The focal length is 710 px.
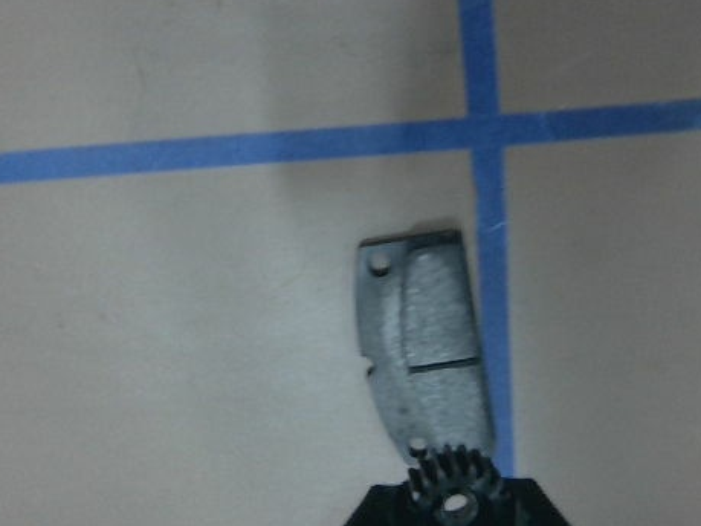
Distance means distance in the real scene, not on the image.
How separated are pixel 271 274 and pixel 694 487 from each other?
18.3 centimetres

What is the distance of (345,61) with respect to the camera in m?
0.212

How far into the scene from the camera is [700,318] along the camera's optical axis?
0.240 meters

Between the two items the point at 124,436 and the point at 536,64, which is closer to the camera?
the point at 536,64

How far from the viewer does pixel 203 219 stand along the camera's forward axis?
232mm

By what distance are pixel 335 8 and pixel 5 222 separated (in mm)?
126

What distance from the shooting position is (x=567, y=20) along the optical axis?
20.4cm

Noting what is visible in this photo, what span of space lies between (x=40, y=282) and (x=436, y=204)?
0.134m

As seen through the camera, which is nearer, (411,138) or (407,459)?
(411,138)

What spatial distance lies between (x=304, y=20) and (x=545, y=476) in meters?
0.187

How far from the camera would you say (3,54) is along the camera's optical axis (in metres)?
0.214

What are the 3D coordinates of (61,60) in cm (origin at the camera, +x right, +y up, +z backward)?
(-8.5, 6.0, -21.4)

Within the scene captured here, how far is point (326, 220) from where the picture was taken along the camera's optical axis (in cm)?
23.1

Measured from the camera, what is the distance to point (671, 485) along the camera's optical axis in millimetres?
269

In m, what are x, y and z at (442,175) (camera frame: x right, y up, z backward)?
(0.029, 0.028, -0.224)

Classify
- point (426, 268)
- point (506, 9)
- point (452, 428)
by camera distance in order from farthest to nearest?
1. point (452, 428)
2. point (426, 268)
3. point (506, 9)

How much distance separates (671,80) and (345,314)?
128 mm

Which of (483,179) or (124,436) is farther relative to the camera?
(124,436)

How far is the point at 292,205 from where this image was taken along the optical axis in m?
0.229

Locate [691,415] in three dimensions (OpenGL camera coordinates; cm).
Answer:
(12.6, -5.7, -25.6)

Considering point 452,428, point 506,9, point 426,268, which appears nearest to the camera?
point 506,9

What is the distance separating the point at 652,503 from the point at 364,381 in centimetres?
12.7

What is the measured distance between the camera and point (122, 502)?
27.8cm
